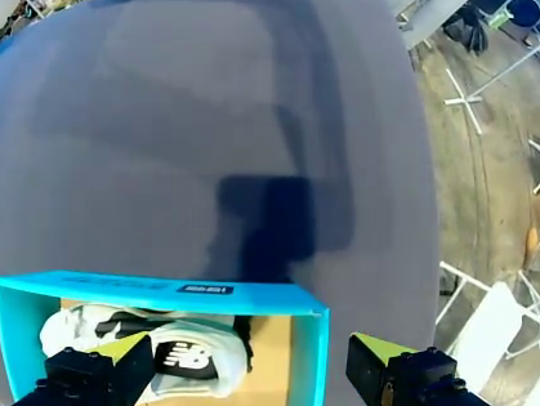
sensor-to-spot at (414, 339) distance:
34.2 cm.
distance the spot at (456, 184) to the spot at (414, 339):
125.2 cm.
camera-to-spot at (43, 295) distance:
27.0 cm.
